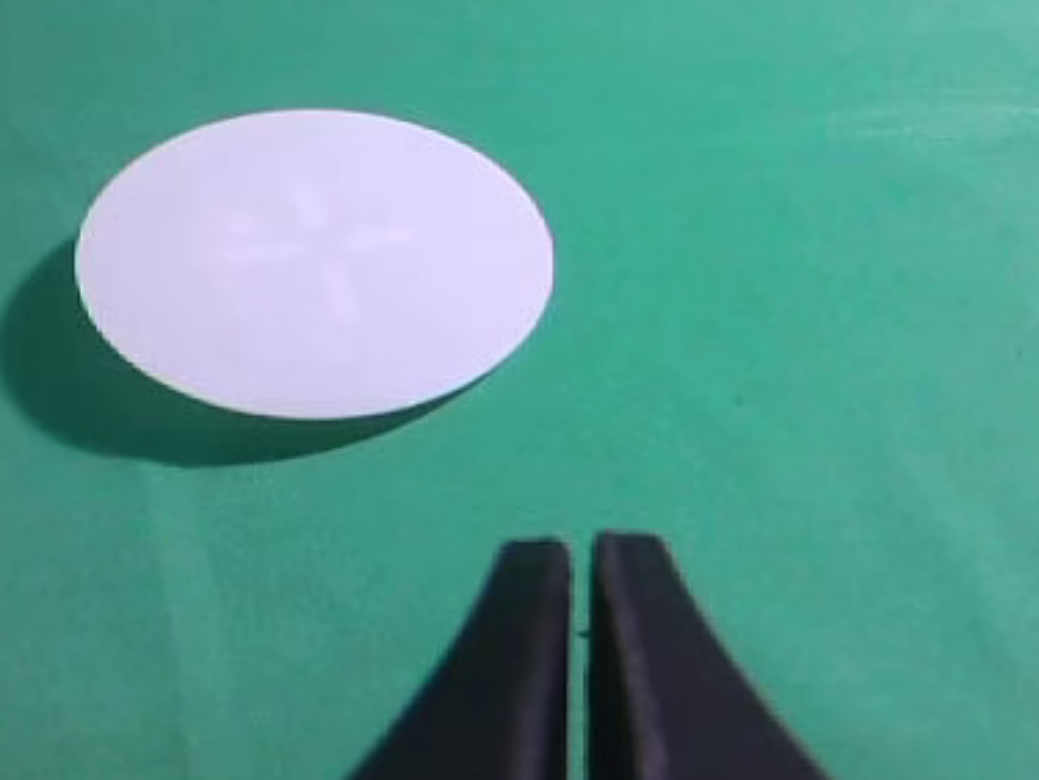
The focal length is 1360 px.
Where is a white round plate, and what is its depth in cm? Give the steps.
Position in the image: (313, 261)
Endpoints: (75, 265), (551, 265)
Apparent size = 551 − 75 = 476 px
True size ≈ 11.9 cm
Distance = focal length × true size / apparent size = 1360 × 11.9 / 476 = 34.0 cm
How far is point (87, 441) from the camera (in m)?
0.312
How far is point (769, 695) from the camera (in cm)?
25.7
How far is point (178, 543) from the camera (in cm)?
28.9
